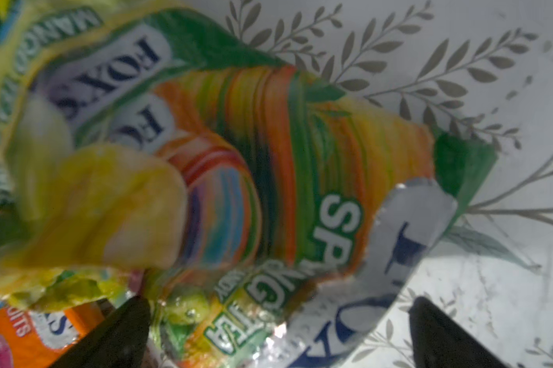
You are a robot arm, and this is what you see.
Q: How far in the gripper's pointing direction does the green mango packet at (60, 33) lie beyond the fingertips? Round it. Don't use digits.
A: One centimetre.
Q: What horizontal-and-vertical displacement aligns the gripper with the green mango packet at (60, 33)? Round it. Don't use digits.
A: Left: six centimetres; up: nine centimetres.
